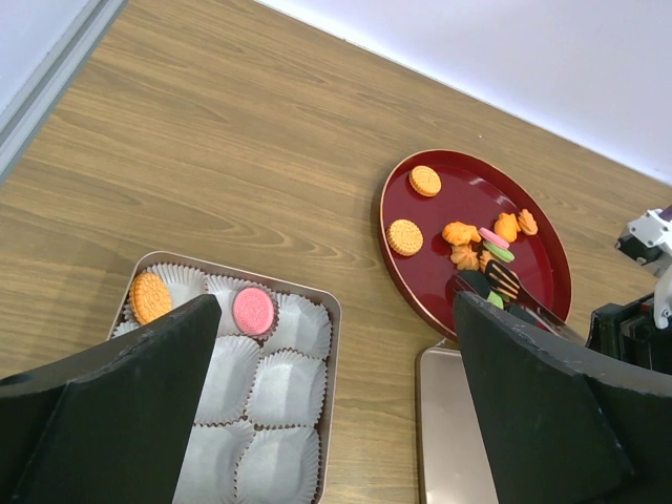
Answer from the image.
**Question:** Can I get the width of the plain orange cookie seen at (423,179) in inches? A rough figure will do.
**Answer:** 2 inches

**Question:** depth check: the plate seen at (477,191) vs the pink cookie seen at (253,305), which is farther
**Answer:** the plate

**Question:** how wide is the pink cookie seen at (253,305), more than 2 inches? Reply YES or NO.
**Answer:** NO

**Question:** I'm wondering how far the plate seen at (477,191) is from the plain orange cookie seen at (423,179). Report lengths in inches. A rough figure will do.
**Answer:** 4 inches

